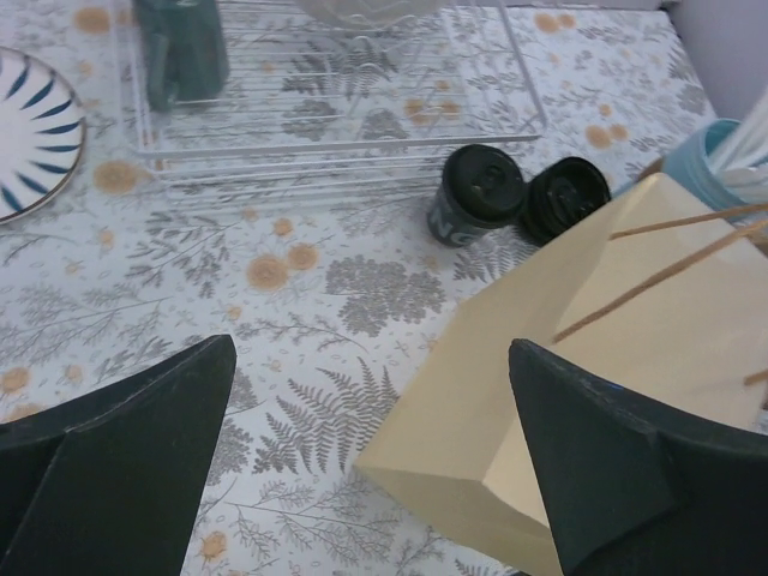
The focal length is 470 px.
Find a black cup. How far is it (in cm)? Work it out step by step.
Location: (481, 195)
Opposite edges: (462, 245), (496, 149)
Apparent span = √((496 - 462)² + (245 - 149)²) = 102 px
True span ≈ 10.5 cm
Distance = focal length · true span / apparent span = 470 · 10.5 / 102 = 48.4 cm
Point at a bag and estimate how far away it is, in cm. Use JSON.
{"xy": [657, 311], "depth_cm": 25.0}
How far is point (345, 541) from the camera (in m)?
0.42
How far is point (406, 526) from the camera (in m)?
0.44
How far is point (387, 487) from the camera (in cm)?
41.2
